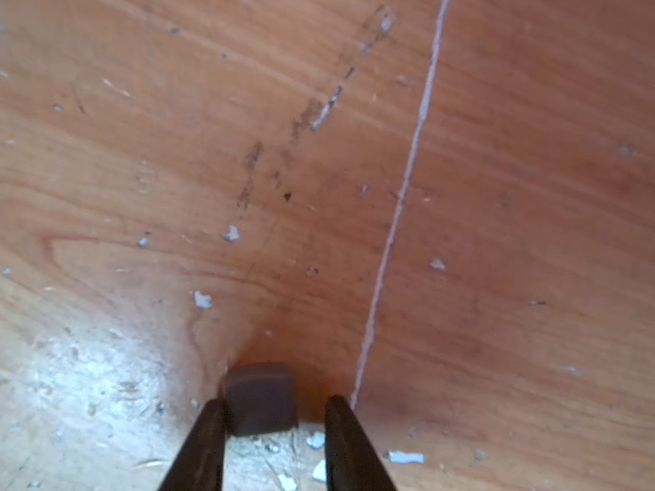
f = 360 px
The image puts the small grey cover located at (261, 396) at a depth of 3.7 inches.
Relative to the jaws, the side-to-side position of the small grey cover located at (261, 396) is 0.2 inches left.
